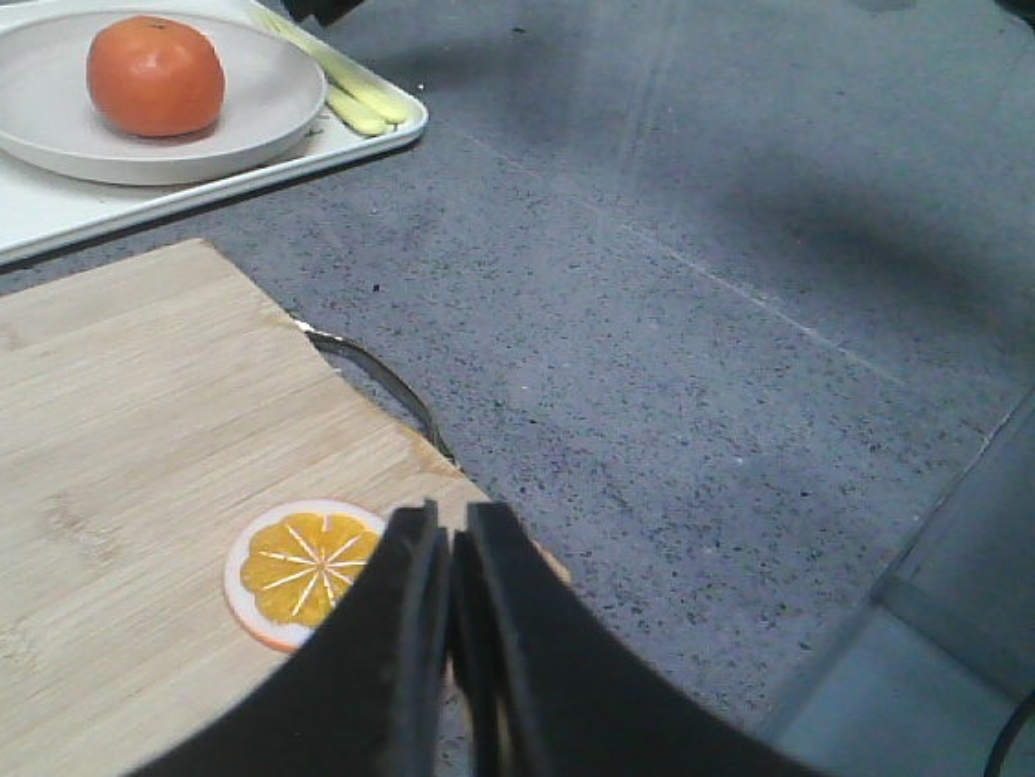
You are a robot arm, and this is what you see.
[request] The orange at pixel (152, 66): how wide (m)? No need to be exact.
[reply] That'd be about 0.07m.
